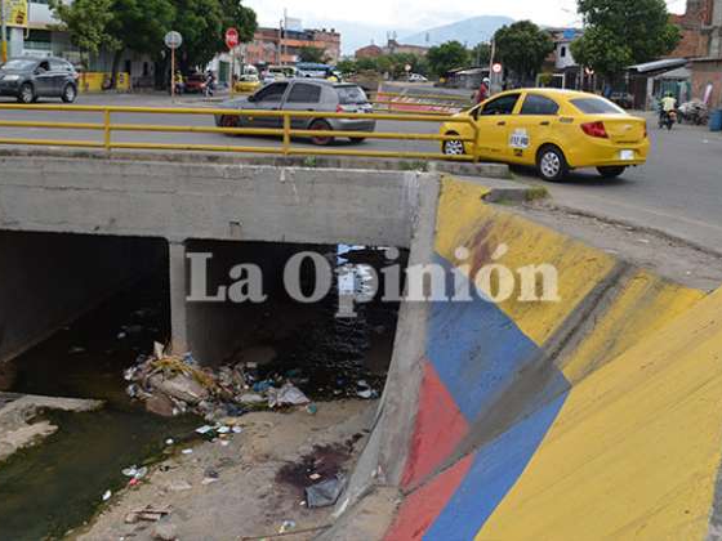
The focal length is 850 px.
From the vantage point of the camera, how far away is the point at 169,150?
45.1 feet

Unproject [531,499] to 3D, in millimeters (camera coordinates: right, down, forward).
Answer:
(893, 1197, 4454)

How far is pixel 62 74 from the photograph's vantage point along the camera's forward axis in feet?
96.5

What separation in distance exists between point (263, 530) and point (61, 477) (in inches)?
130

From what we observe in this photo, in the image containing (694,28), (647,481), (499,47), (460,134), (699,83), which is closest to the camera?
(647,481)

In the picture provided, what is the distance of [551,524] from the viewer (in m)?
3.99

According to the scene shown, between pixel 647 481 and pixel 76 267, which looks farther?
pixel 76 267

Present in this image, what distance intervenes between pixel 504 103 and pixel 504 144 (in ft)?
2.42

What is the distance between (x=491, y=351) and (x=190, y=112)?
666cm

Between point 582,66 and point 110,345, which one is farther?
point 582,66

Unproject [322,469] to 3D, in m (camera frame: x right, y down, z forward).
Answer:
(-0.44, 2.30, 9.82)

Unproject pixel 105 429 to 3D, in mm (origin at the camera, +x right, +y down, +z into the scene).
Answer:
(-3476, 2163, 11591)

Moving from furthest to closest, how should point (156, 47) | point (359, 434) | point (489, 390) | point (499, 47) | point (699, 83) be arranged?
1. point (499, 47)
2. point (156, 47)
3. point (699, 83)
4. point (359, 434)
5. point (489, 390)

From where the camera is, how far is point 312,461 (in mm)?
10026

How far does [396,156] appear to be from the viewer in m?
13.1

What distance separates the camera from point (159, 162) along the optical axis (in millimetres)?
13012

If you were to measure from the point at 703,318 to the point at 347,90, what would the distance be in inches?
535

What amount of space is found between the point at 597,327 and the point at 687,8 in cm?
6447

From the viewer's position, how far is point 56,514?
9.36 m

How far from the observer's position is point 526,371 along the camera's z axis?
6983 millimetres

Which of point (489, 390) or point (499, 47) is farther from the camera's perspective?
point (499, 47)

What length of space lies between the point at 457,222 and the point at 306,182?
112 inches

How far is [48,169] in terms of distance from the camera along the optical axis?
13.1 m
